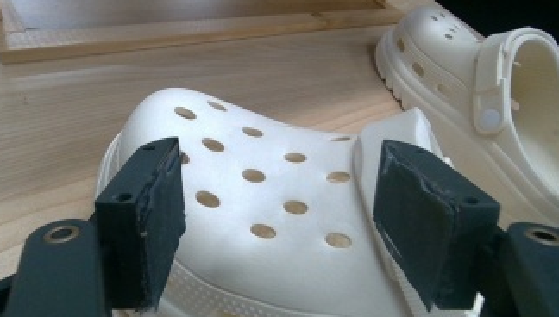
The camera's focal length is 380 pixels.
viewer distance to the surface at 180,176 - 10.3 cm
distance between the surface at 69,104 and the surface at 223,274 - 16.5 cm
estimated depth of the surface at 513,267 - 6.6 cm
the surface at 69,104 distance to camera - 22.8 cm
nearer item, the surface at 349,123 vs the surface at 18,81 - The surface at 18,81
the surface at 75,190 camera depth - 19.1 cm
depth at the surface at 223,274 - 13.4 cm
